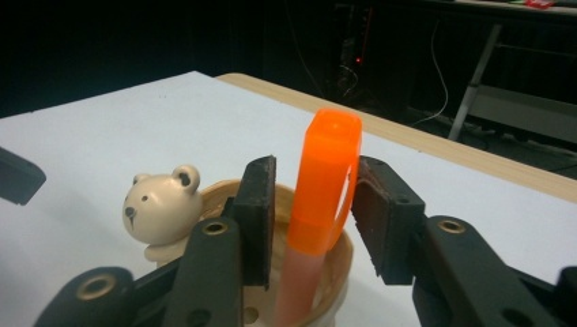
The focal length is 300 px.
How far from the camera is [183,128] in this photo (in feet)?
1.126

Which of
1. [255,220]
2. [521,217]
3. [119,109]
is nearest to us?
[255,220]

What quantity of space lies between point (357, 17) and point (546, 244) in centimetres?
175.3

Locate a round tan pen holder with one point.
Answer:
(334, 273)

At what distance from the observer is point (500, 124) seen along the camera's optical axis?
1.686m

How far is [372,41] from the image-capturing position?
1.728 meters

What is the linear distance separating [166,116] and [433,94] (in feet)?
5.509

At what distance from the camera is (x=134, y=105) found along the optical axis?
392mm

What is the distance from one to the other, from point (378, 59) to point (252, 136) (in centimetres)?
159.6

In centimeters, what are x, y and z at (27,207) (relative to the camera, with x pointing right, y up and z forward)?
(-20.0, -3.5, 22.6)

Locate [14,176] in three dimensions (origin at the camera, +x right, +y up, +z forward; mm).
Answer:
(-153, -8, 164)

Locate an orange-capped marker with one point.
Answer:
[324,184]

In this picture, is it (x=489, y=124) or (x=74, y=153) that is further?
(x=489, y=124)

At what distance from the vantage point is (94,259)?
190mm

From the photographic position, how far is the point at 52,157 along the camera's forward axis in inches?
11.17

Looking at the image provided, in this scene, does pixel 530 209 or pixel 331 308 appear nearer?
pixel 331 308

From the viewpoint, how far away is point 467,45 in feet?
4.910

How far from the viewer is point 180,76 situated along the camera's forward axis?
0.496m

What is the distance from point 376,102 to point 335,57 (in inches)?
14.54
